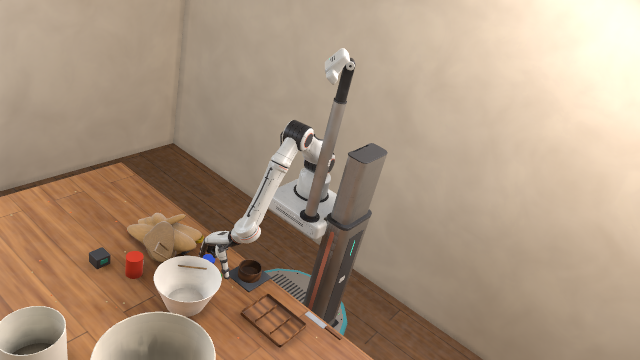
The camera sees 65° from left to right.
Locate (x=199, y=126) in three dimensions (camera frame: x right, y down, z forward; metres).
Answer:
(-0.990, -0.440, 4.120)

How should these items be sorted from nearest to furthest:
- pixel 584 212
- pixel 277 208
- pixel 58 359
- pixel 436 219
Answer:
pixel 58 359 < pixel 277 208 < pixel 584 212 < pixel 436 219

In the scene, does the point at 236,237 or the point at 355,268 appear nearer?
the point at 236,237

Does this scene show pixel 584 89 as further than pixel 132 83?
No

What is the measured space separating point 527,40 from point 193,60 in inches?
99.24

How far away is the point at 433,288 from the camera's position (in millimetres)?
3147

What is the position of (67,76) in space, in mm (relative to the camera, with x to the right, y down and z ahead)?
(-1687, -692, 3351)

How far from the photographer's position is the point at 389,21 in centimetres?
280.7

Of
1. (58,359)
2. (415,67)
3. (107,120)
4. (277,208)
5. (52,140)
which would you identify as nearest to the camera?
(58,359)

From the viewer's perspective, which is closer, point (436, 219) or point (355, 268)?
point (436, 219)

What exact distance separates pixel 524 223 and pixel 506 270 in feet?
1.026

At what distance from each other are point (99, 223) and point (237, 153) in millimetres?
1766

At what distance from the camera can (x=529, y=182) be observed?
8.481 ft

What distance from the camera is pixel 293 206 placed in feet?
7.361

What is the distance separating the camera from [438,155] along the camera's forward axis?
2860mm

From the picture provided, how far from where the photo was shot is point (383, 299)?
3.325 m

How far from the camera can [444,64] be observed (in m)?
2.683

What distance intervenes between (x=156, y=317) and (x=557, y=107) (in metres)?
2.035

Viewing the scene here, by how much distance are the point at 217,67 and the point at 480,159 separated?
6.870ft

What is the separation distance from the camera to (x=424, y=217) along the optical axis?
3037 mm

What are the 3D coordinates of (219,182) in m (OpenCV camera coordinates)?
(-0.813, 0.020, 4.055)

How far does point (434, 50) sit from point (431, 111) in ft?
1.090

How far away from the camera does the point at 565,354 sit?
2734 millimetres
